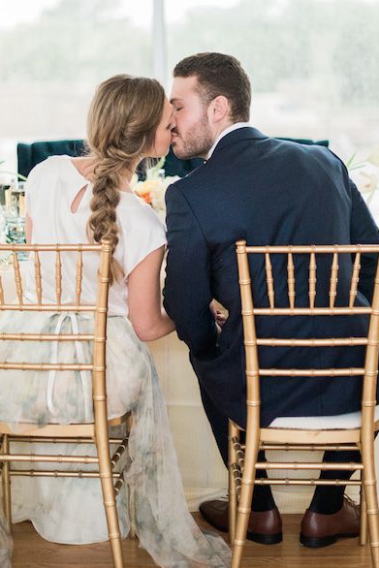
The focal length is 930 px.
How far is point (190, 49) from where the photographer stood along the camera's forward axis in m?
5.16

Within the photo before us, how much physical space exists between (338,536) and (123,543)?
591 millimetres

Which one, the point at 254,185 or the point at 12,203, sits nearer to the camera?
the point at 254,185

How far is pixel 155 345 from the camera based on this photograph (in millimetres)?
2664

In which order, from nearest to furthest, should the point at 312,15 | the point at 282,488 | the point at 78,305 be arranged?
the point at 78,305 < the point at 282,488 < the point at 312,15

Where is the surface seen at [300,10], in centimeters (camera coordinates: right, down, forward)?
(62, -151, 514)

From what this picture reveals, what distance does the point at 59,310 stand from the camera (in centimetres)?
208

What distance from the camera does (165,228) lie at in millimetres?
2276

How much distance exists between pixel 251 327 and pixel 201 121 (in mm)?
607

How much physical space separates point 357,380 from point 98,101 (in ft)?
2.98

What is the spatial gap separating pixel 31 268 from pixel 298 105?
128 inches

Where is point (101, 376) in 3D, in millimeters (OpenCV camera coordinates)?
(-207, 217, 2182)

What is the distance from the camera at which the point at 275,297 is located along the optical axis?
2.17m

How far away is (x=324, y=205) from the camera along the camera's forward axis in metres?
2.22

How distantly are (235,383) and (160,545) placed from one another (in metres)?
0.49

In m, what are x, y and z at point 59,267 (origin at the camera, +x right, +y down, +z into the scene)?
(-0.29, -0.04, 2.05)

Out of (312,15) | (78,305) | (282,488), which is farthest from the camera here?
(312,15)

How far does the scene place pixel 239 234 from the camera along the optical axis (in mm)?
2179

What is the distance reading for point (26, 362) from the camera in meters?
2.16

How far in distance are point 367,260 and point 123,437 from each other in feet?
2.67

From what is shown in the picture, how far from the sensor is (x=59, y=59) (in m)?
5.24

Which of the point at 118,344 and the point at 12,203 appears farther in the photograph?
the point at 12,203

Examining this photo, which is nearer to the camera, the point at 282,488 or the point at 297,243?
the point at 297,243
